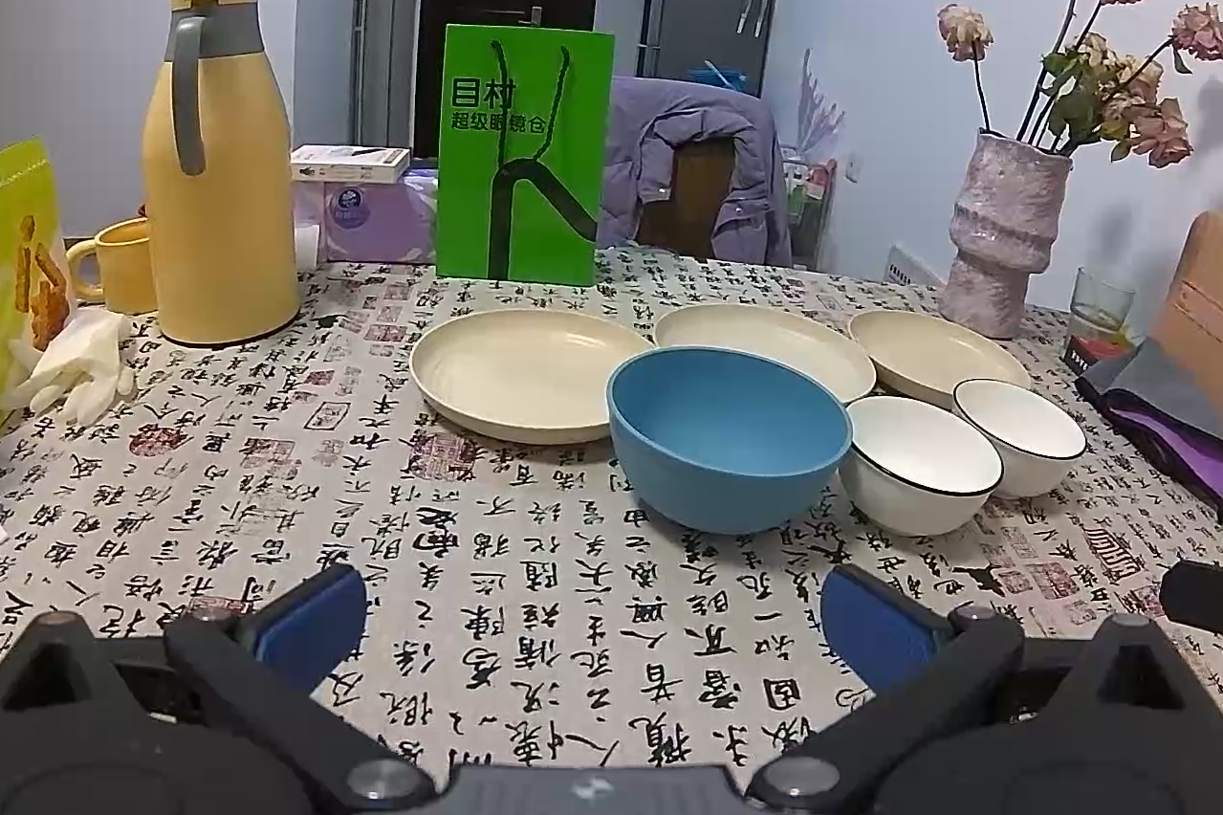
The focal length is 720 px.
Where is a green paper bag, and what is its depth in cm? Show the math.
Pixel: (527, 118)
Endpoints: (440, 148), (603, 159)
Span in pixels = sqrt((603 - 440)^2 + (159 - 148)^2) = 163 px
Actual span ≈ 17.1 cm
Distance = focal length * actual span / span in pixels = 720 * 17.1 / 163 = 75.5 cm
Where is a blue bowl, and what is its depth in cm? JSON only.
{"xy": [729, 442], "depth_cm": 48.4}
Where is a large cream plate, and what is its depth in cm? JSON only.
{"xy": [527, 373], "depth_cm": 58.5}
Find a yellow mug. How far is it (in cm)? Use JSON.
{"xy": [122, 252], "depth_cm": 58.8}
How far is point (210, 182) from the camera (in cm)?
50.8
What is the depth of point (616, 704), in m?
0.31
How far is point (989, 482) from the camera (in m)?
0.41
